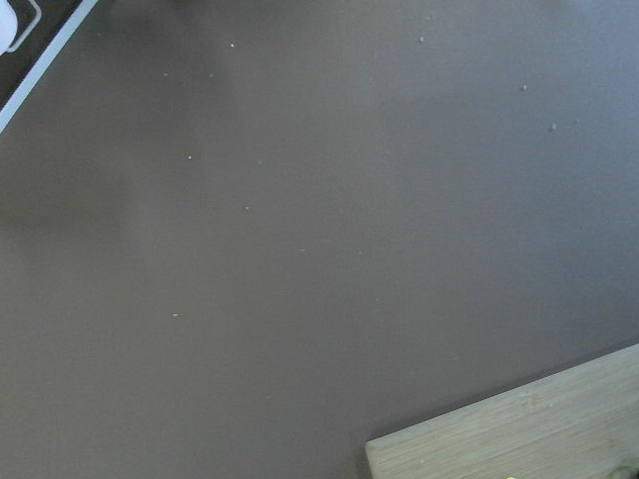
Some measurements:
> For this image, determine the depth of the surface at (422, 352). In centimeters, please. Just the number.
39.7
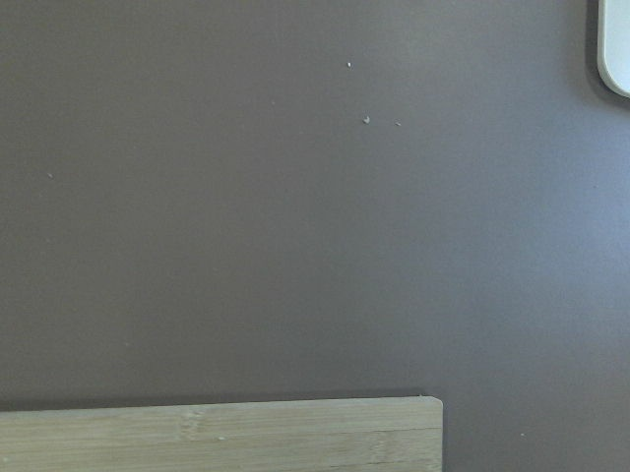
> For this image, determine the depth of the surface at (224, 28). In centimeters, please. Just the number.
33.8
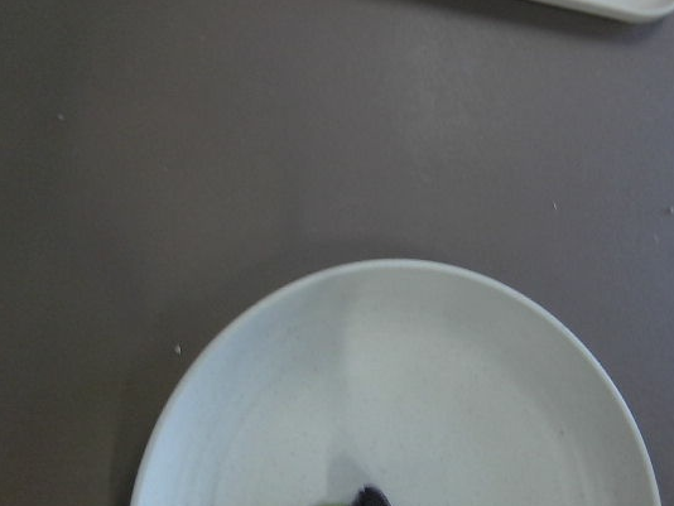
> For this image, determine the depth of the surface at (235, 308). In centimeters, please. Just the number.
23.8
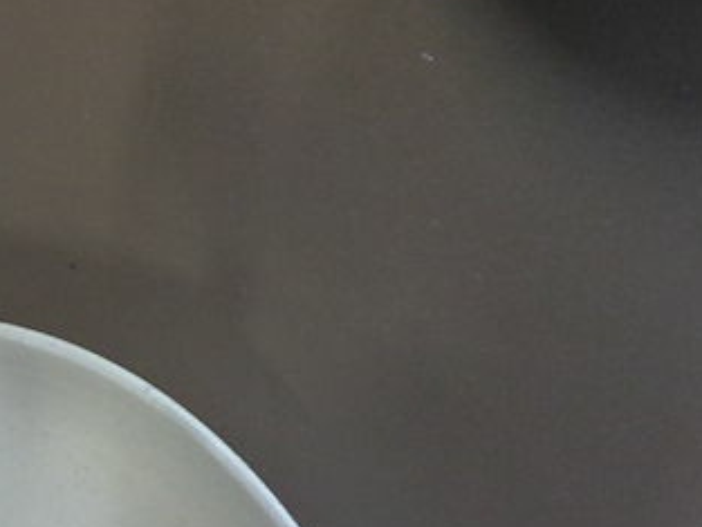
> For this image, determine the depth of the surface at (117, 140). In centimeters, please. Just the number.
23.8
